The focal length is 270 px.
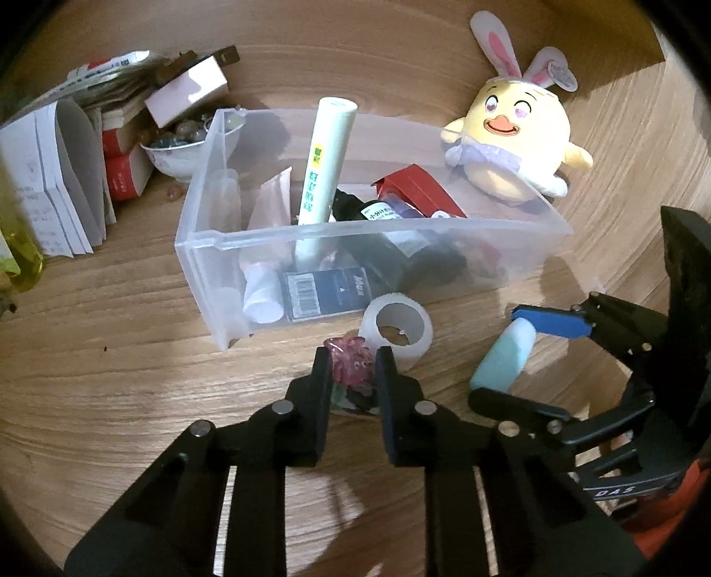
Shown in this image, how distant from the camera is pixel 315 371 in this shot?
0.101 m

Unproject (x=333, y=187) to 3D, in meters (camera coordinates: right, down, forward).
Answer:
(-0.010, -0.046, 0.122)

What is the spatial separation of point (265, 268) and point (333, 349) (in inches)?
2.03

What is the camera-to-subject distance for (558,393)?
0.155m

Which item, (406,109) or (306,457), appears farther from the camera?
(406,109)

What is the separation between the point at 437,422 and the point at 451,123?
1.331 ft

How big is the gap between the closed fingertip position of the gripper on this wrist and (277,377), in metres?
0.042

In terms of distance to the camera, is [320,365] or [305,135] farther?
[305,135]

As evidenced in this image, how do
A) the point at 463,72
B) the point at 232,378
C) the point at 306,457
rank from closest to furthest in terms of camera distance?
1. the point at 306,457
2. the point at 232,378
3. the point at 463,72

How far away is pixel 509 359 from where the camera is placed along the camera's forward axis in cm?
13.5

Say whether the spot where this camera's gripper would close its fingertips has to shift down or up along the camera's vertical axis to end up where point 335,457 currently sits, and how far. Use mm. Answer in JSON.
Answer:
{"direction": "down", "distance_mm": 46}

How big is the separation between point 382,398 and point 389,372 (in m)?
0.011

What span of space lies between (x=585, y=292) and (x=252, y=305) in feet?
1.165

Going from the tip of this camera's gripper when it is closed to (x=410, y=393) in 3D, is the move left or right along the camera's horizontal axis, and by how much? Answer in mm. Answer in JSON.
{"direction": "right", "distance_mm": 19}

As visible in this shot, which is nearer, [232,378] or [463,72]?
[232,378]

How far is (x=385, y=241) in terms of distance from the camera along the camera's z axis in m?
0.110

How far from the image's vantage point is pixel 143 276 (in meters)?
0.147

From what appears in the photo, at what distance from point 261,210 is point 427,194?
145 mm

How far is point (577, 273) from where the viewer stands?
0.272 metres

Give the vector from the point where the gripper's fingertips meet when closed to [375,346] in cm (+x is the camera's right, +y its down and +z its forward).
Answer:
(1.0, -0.6, 0.0)

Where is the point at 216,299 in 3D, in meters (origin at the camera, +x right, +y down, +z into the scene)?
(-0.057, 0.005, 0.102)

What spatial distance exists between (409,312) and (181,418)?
13.5cm

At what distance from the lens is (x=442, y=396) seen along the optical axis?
142 mm

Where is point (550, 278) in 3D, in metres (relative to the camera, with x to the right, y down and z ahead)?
(0.214, -0.010, 0.244)

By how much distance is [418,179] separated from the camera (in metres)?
0.237

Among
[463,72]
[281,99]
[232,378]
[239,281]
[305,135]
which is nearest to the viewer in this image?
[239,281]

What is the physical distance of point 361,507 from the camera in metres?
0.097
